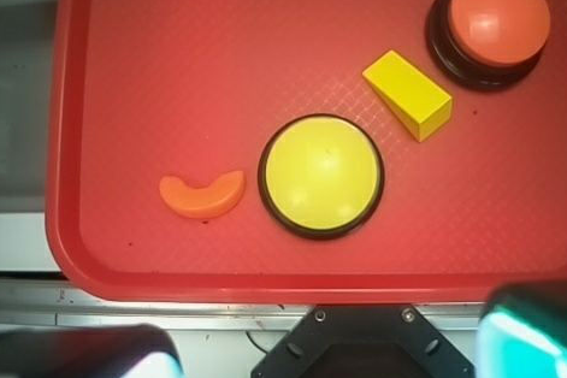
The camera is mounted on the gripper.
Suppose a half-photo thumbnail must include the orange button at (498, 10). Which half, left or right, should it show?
right
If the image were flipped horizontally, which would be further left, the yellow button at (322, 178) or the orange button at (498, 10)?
the orange button
